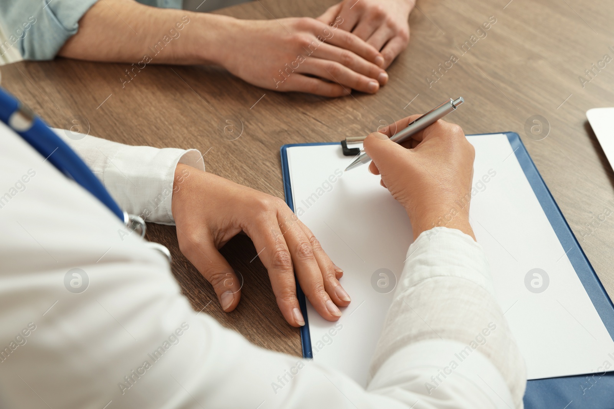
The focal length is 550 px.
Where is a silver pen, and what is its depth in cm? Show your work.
Location: (414, 127)
Endpoints: (345, 169), (462, 98)
Span in the image = sqrt((462 - 345)**2 + (169 - 98)**2) = 137 px
True span ~ 13.0 cm
Depth = focal length * true span / span in the image = 550 * 13.0 / 137 = 52.2 cm
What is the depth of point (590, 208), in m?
0.51
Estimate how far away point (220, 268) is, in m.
0.44
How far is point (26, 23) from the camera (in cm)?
60.4
